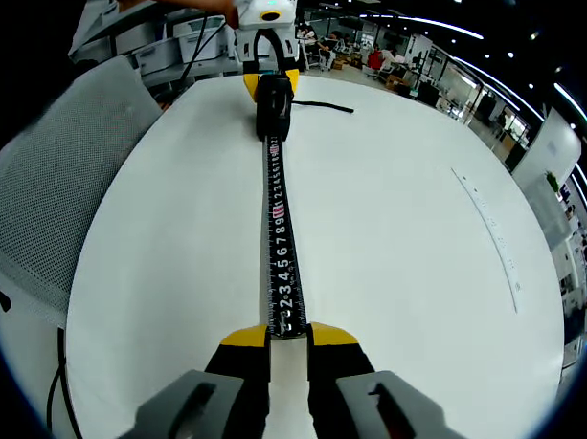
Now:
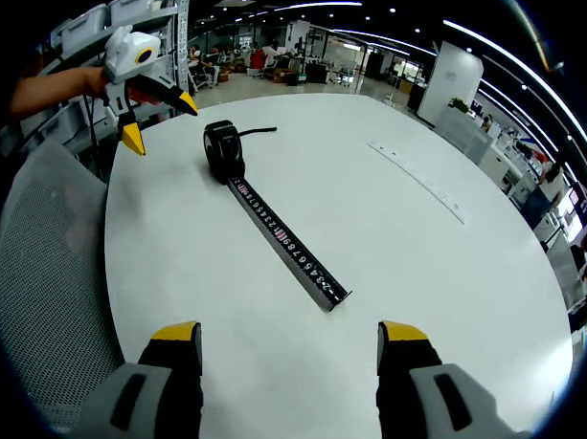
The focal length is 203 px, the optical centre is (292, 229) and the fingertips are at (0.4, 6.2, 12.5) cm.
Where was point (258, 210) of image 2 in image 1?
[273, 176]
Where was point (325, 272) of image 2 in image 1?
[297, 282]
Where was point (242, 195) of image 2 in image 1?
[269, 155]
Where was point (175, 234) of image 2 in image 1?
[184, 170]
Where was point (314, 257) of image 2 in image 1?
[296, 257]
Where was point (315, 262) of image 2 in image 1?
[294, 263]
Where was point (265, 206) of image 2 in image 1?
[282, 173]
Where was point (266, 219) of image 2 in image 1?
[275, 188]
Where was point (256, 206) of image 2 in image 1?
[275, 170]
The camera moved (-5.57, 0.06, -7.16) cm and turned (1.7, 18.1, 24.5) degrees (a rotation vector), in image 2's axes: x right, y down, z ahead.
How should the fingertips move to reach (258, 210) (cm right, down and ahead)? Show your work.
In image 1: (273, 176)
Lens distortion: small
With the camera's turn undone = (273, 176) rotated by (-1.7, -18.1, -24.5) degrees = (184, 205)
Shift in x = 184 − 258 = -74 px
Pixels from centre = 184 − 292 = -108 px
Depth = (focal length × move right − pixels from centre × move ahead) ÷ shift = (203 × (-5.57) − (-108) × (-7.16)) ÷ (-74) = (-1130.71 − 773.28) ÷ (-74) = -1903.99 ÷ (-74) = 25.7 cm
Right of the camera = (x − centre x) × depth ÷ focal length = (258 − 292) × 25.7 ÷ 203 = -4.3 cm
Down from the camera = (y − centre y) × depth ÷ focal length = (210 − 229) × 25.7 ÷ 203 = -2.4 cm
From the fingertips = (right, down, depth) − fingertips = (-4.3, -2.4, 25.7) − (0.4, 6.2, 12.5) = (-4.7, -8.6, 13.2) cm
Between the fingers? no
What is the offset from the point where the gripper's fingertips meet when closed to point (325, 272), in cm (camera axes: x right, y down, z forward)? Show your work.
In image 1: (297, 282)
Lens distortion: small
With the camera's turn undone = (297, 282) rotated by (-1.7, -18.1, -24.5) degrees = (257, 297)
Shift in x = 257 − 325 = -68 px
Pixels from centre = 257 − 292 = -35 px
Depth = (focal length × move right − pixels from centre × move ahead) ÷ shift = (203 × (-5.57) − (-35) × (-7.16)) ÷ (-68) = (-1130.71 − 250.6) ÷ (-68) = -1381.31 ÷ (-68) = 20.3 cm
Right of the camera = (x − centre x) × depth ÷ focal length = (325 − 292) × 20.3 ÷ 203 = 3.3 cm
Down from the camera = (y − centre y) × depth ÷ focal length = (272 − 229) × 20.3 ÷ 203 = 4.3 cm
From the fingertips = (right, down, depth) − fingertips = (3.3, 4.3, 20.3) − (0.4, 6.2, 12.5) = (2.9, -1.9, 7.8) cm
Between the fingers? no
